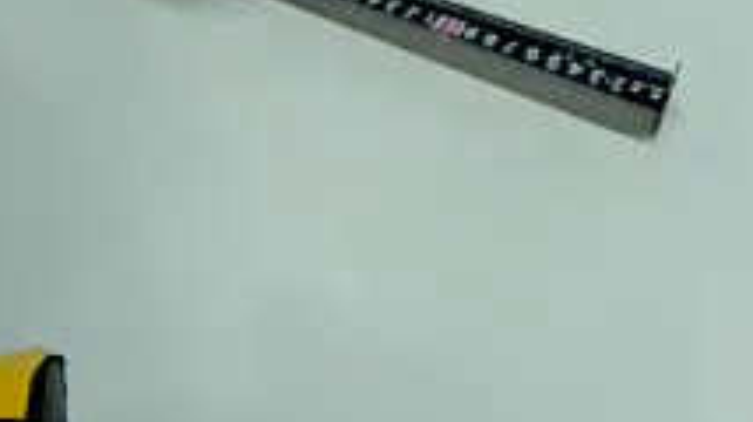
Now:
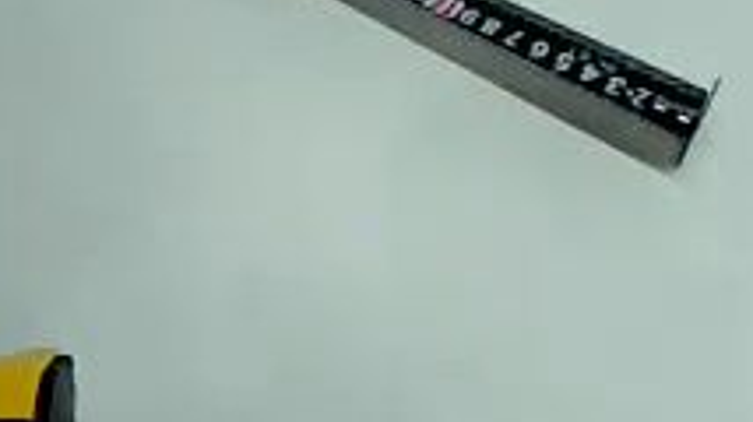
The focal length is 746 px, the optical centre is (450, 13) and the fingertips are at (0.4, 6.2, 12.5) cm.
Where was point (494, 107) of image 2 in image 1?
[491, 106]
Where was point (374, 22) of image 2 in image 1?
[387, 45]
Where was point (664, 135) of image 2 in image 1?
[640, 111]
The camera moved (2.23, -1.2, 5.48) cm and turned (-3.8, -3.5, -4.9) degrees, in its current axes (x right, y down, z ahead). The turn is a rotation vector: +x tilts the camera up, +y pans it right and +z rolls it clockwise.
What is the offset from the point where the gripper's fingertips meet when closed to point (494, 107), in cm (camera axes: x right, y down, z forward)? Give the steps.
Same point in image 1: (491, 106)
Lens distortion: small
Corrected for the turn = (491, 106) rotated by (3.8, 3.5, 4.9) degrees = (530, 62)
Disparity in y = 62 - 107 = -45 px
Pixels from centre = 62 - 13 = 49 px
Depth = (focal length × move down - pixels from centre × move ahead) / disparity = (746 × (-1.2) - 49 × 5.48) / (-45) = (-895.2 - 268.52) / (-45) = -1163.72 / (-45) = 25.9 cm
Right of the camera = (x - centre x) × depth / focal length = (494 - 450) × 25.9 / 746 = 1.5 cm
Down from the camera = (y - centre y) × depth / focal length = (107 - 13) × 25.9 / 746 = 3.3 cm
From the fingertips = (right, down, depth) - fingertips = (1.5, 3.3, 25.9) - (0.4, 6.2, 12.5) = (1.1, -2.9, 13.4) cm
Would the fingertips close on that exact spot? no
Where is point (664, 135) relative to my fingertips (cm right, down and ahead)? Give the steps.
Same point in image 1: (640, 111)
Lens distortion: small
Corrected for the turn = (640, 111) rotated by (3.8, 3.5, 4.9) degrees = (681, 80)
Disparity in y = 80 - 135 = -55 px
Pixels from centre = 80 - 13 = 67 px
Depth = (focal length × move down - pixels from centre × move ahead) / disparity = (746 × (-1.2) - 67 × 5.48) / (-55) = (-895.2 - 367.16) / (-55) = -1262.36 / (-55) = 23.0 cm
Right of the camera ≈ 6.8 cm
Down from the camera ≈ 3.9 cm
From the fingertips = (right, down, depth) - fingertips = (6.8, 3.9, 23.0) - (0.4, 6.2, 12.5) = (6.4, -2.3, 10.5) cm
Would the fingertips close on that exact spot? no
